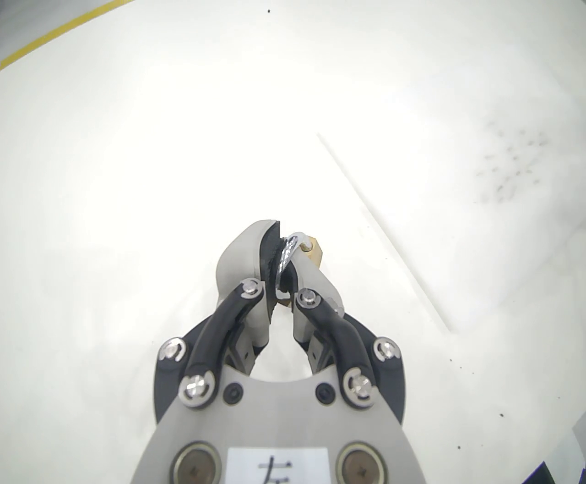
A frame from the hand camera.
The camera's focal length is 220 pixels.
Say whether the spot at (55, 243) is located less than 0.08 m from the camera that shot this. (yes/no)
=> No.
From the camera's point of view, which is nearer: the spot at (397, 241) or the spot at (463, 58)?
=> The spot at (397, 241), I think.
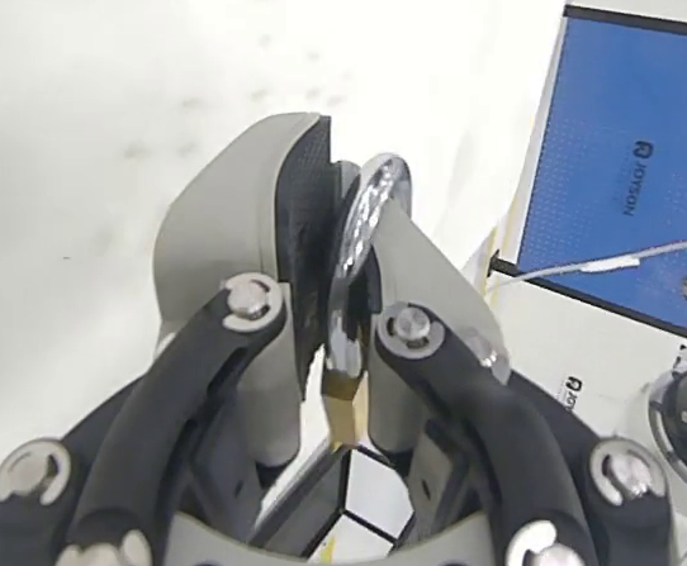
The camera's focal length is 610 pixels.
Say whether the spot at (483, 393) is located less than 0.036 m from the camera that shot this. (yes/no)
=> No.
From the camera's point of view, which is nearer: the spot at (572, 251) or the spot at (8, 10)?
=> The spot at (8, 10), I think.
